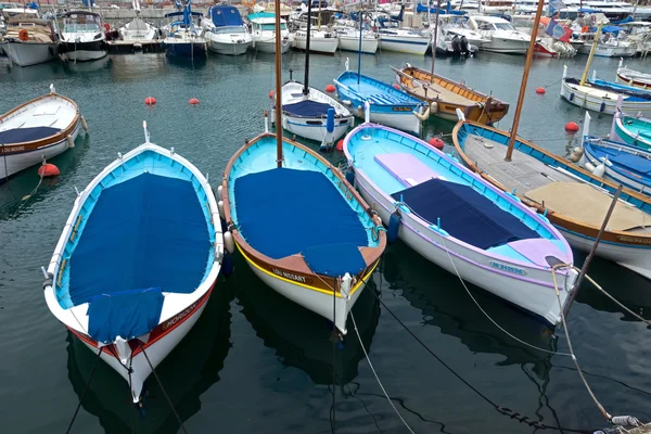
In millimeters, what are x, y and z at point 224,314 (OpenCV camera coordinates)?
(-3458, 3310, 14586)

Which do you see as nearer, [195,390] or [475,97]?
[195,390]

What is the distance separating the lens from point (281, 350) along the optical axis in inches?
520

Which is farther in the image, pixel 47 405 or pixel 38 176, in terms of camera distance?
pixel 38 176

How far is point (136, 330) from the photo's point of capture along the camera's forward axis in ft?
32.2

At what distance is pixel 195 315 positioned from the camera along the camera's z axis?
39.3 ft

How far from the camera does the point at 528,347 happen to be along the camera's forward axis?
13.5m

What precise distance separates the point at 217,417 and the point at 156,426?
4.86 feet

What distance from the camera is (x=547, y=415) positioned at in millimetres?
11453

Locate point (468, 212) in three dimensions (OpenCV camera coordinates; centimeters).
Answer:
(529, -18, 1585)

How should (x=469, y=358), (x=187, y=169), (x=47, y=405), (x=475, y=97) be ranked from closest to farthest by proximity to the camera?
(x=47, y=405)
(x=469, y=358)
(x=187, y=169)
(x=475, y=97)

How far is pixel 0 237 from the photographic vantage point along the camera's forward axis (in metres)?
18.0

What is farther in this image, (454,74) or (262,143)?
(454,74)

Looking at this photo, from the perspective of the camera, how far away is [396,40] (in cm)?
6381

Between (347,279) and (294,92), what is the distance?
25.1 m

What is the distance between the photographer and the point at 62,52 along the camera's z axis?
51.3 m

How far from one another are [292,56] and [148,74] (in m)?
21.5

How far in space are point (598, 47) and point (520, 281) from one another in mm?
68594

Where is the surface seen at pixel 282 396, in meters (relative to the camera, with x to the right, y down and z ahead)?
(-1.18, 4.94, 11.77)

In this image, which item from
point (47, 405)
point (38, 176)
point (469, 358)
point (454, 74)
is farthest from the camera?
point (454, 74)

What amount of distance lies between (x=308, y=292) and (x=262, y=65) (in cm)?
4822

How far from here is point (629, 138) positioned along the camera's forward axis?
1028 inches

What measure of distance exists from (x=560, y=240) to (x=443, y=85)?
26319mm
